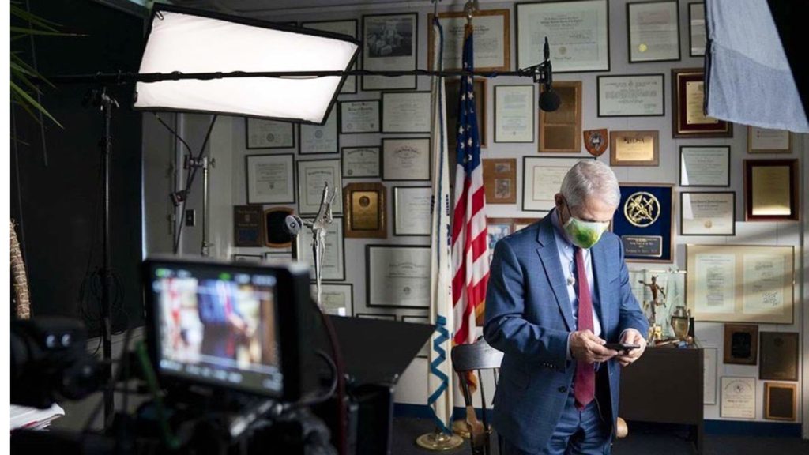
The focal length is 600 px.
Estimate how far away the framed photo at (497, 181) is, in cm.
371.5
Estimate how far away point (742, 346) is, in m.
3.494
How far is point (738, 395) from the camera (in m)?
3.521
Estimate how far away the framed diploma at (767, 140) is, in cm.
343.9
